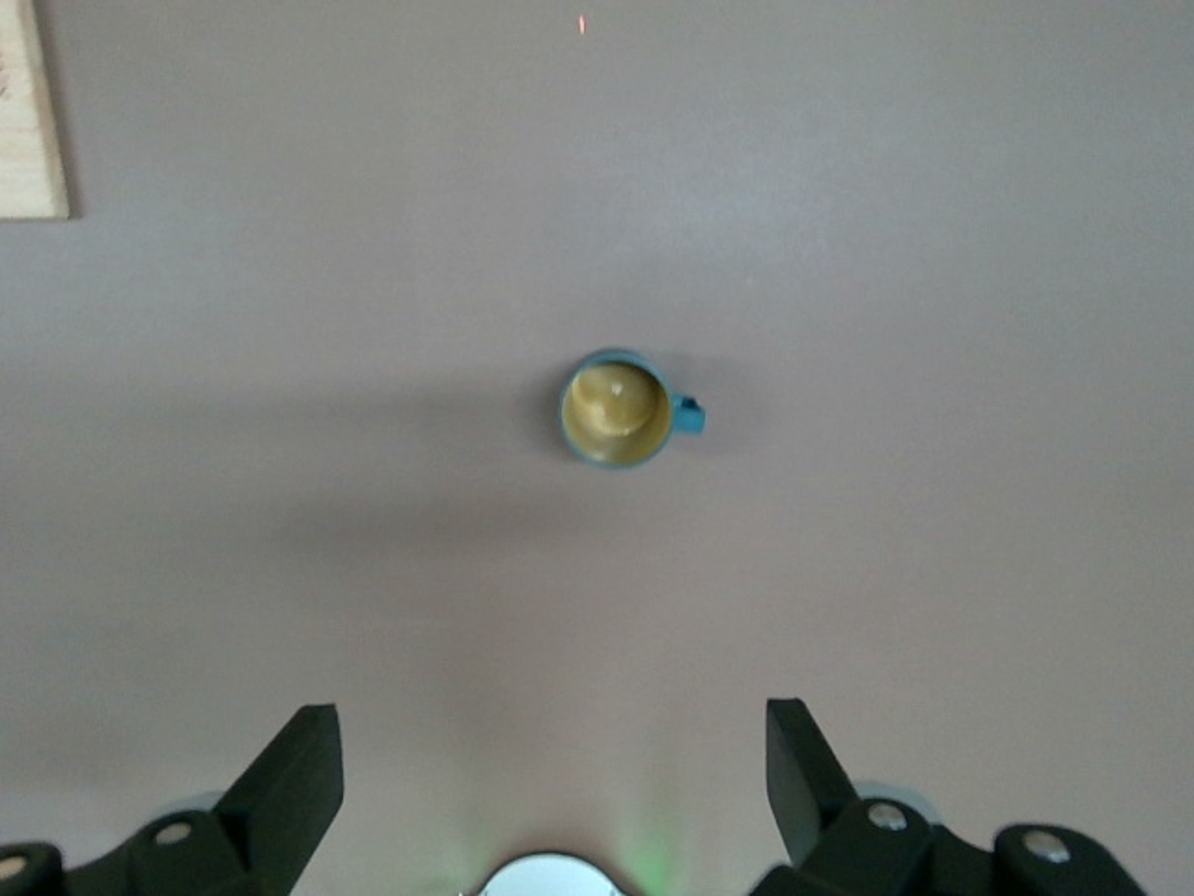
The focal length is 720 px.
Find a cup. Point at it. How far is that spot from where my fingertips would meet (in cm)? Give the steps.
Where the fingertips would meet: at (554, 714), depth: about 16.4 cm
Cup: at (620, 409), depth: about 59.9 cm
Ahead = object depth - fingertip depth = 59.9 - 16.4 = 43.5 cm
Right of the fingertips: about 2.6 cm
Down from the fingertips: about -9.4 cm
Total distance = sqrt(ahead^2 + right^2 + down^2) = sqrt(43.5^2 + 2.6^2 + (-9.4)^2) = 44.6 cm
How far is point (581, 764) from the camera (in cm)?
68.7
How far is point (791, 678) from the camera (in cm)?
66.2
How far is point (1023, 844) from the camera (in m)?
0.096
